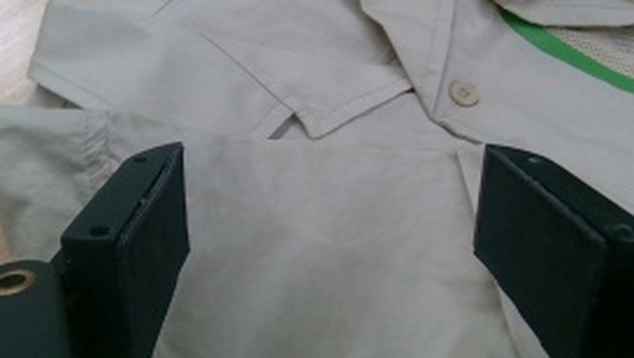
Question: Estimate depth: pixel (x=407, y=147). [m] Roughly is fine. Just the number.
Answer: 0.17

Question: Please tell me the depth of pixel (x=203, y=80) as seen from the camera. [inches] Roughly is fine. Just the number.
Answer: 6

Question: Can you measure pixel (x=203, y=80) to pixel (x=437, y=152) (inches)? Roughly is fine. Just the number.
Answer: 3

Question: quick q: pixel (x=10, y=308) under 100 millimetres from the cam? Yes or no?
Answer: yes

